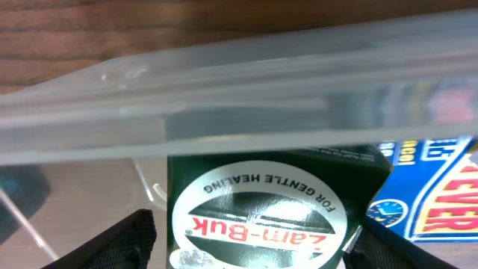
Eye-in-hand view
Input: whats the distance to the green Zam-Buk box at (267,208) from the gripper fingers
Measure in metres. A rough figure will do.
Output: 0.03 m
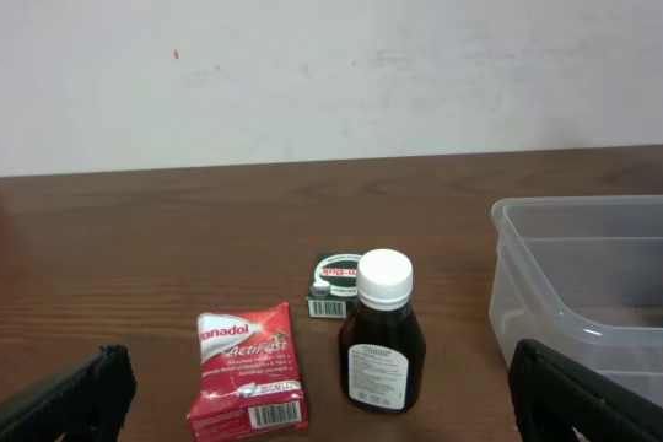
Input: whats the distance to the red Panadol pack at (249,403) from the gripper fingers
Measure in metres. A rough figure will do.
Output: 0.16 m
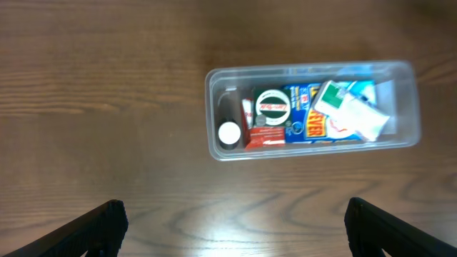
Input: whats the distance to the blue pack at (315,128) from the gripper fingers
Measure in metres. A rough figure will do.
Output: 0.35 m
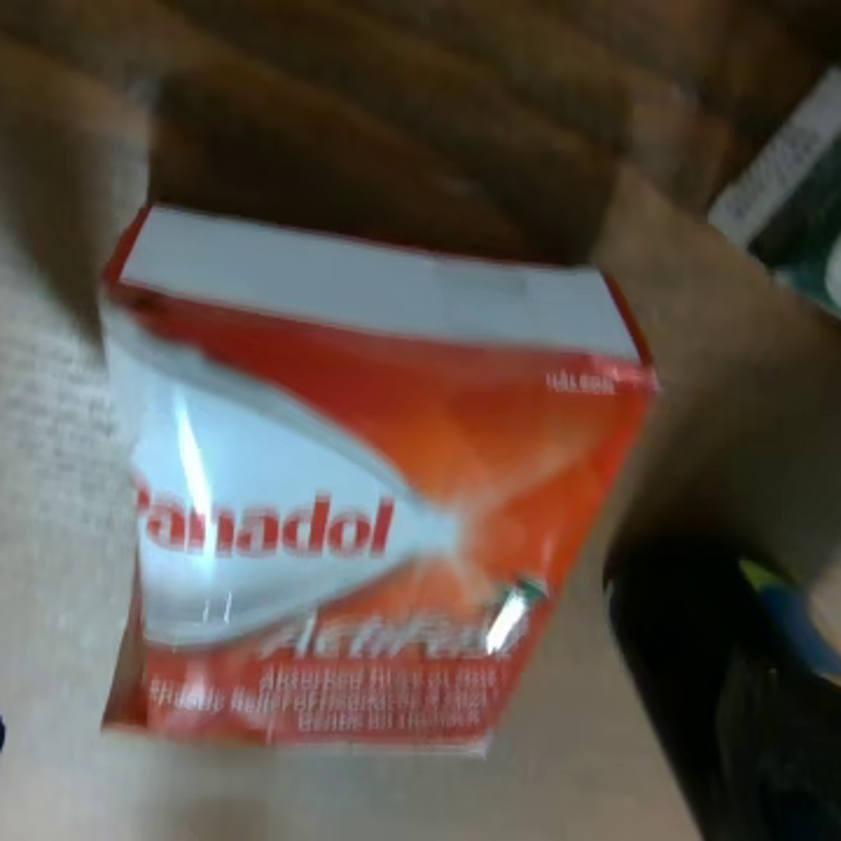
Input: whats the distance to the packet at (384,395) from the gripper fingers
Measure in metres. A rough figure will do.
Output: 0.04 m
